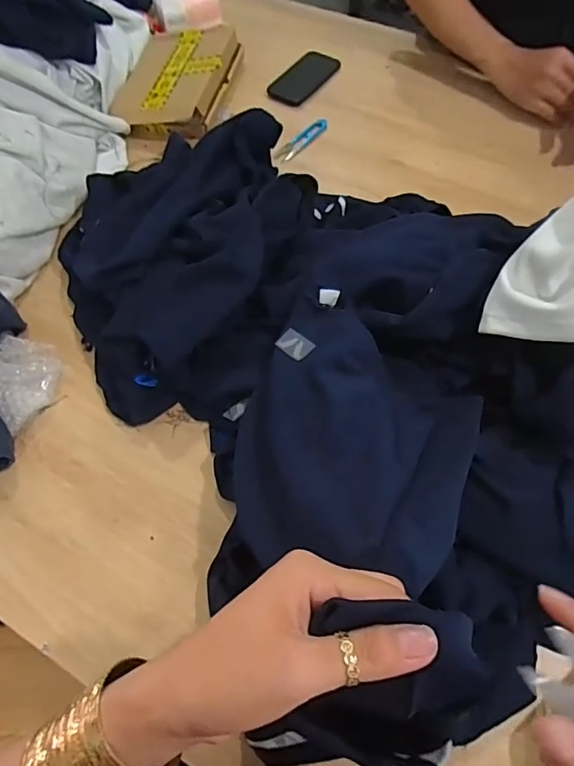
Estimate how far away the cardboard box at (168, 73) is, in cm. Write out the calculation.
Opposite edges: (219, 24), (152, 137)
True size parallel to the image plane ≈ 24.1 cm
Size in the image = √((219 − 152)² + (137 − 24)²) = 131 px
Focal length ≈ 500 px
Distance = focal length × true size ÷ size in the image = 500 × 24.1 ÷ 131 = 92.0 cm
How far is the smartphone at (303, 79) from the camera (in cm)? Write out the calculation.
Opposite edges: (277, 101), (330, 56)
True size parallel to the image plane ≈ 13.1 cm
Size in the image = √((330 − 277)² + (101 − 56)²) = 70 px
Distance = focal length × true size ÷ size in the image = 500 × 13.1 ÷ 70 = 93.6 cm
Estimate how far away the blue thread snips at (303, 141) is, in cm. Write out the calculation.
Opposite edges: (274, 161), (327, 122)
True size parallel to the image plane ≈ 11.5 cm
Size in the image = √((327 − 274)² + (161 − 122)²) = 66 px
Distance = focal length × true size ÷ size in the image = 500 × 11.5 ÷ 66 = 87.1 cm
